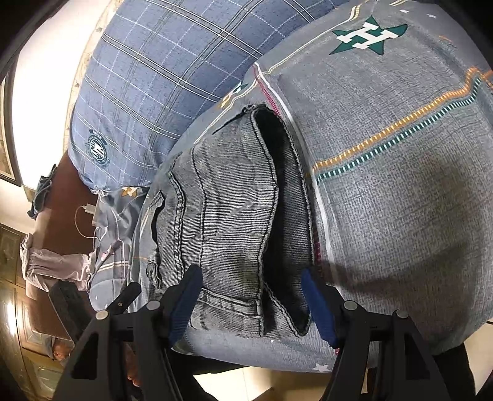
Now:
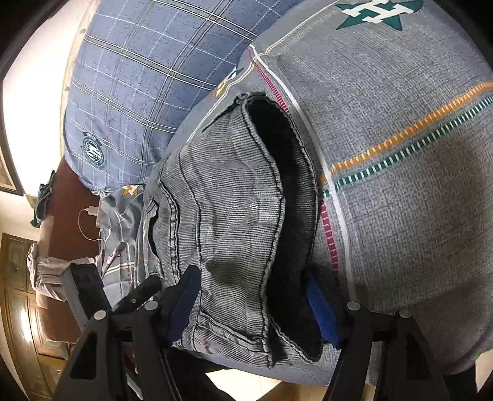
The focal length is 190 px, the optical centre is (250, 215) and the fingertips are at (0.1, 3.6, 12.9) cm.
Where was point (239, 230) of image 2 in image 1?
[237, 212]
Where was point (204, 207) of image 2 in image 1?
[210, 195]
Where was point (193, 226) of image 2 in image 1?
[198, 212]
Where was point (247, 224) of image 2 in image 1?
[248, 207]
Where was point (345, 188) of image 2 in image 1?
[325, 180]
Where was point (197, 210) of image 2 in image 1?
[203, 198]
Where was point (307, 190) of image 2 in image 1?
[295, 180]
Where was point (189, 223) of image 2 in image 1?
[194, 210]
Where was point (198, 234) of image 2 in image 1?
[203, 218]
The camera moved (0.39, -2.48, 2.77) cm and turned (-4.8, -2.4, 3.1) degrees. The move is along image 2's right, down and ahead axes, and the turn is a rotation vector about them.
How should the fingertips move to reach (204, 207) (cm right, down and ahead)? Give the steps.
In image 1: (210, 195)
Lens distortion: small
Corrected for the turn = (210, 195) rotated by (4.8, 2.4, -3.1) degrees = (216, 181)
Parallax in y = 181 − 207 = -26 px
Pixels from centre = 181 − 215 = -34 px
Depth = (focal length × move down − pixels from centre × move ahead) ÷ parallax = (190 × (-2.48) − (-34) × 2.77) ÷ (-26) = (-471.2 − (-94.18)) ÷ (-26) = -377.02 ÷ (-26) = 14.5 cm
Right of the camera = (x − centre x) × depth ÷ focal length = (204 − 250) × 14.5 ÷ 190 = -3.5 cm
Down from the camera = (y − centre y) × depth ÷ focal length = (207 − 215) × 14.5 ÷ 190 = -0.6 cm
Offset = (right, down, depth) − fingertips = (-3.5, -0.6, 14.5) − (0.1, 3.6, 12.9) = (-3.6, -4.2, 1.6) cm
Is that point where the fingertips would close? no
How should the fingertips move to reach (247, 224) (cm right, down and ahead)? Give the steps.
In image 1: (248, 207)
Lens distortion: small
Corrected for the turn = (248, 207) rotated by (4.8, 2.4, -3.1) degrees = (255, 191)
Parallax in y = 191 − 224 = -33 px
Pixels from centre = 191 − 215 = -24 px
Depth = (focal length × move down − pixels from centre × move ahead) ÷ parallax = (190 × (-2.48) − (-24) × 2.77) ÷ (-33) = (-471.2 − (-66.48)) ÷ (-33) = -404.72 ÷ (-33) = 12.3 cm
Right of the camera = (x − centre x) × depth ÷ focal length = (247 − 250) × 12.3 ÷ 190 = -0.2 cm
Down from the camera = (y − centre y) × depth ÷ focal length = (224 − 215) × 12.3 ÷ 190 = 0.6 cm
Offset = (right, down, depth) − fingertips = (-0.2, 0.6, 12.3) − (0.1, 3.6, 12.9) = (-0.3, -3.0, -0.6) cm
Is that point where the fingertips would close? no
